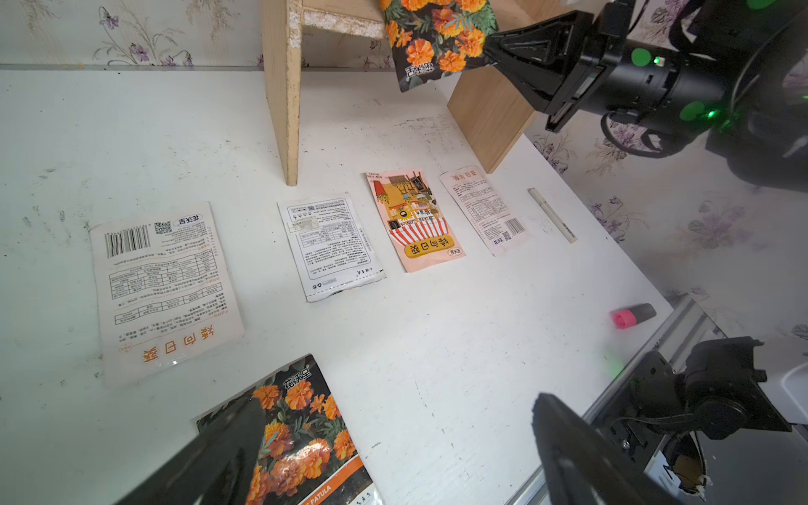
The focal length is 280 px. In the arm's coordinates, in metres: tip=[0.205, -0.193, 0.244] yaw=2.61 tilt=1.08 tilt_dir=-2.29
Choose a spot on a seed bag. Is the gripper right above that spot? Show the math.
Seed bag: pixel (437, 38)
Going straight down, the gripper lands at: (320, 434)
Offset right in the image ≈ 0.039 m
Offset up in the image ≈ 0.285 m
Image right, in the arm's axes = (cos(yaw), sin(yaw)) = (cos(2.61), sin(2.61)) = (-0.862, 0.507)
Image up, in the arm's axes = (-sin(yaw), cos(yaw)) = (-0.507, -0.862)
Move = offset right × image right + offset up × image up = 0.039 × (-0.862, 0.507) + 0.285 × (-0.507, -0.862) = (-0.178, -0.226) m
Target = tip + move = (0.205, -0.193) + (-0.178, -0.226) = (0.027, -0.419) m
Distance to move = √((-0.178)² + (-0.226)²) = 0.288 m
Lined up (within 0.02 m)? 0.288 ≥ 0.02, so no
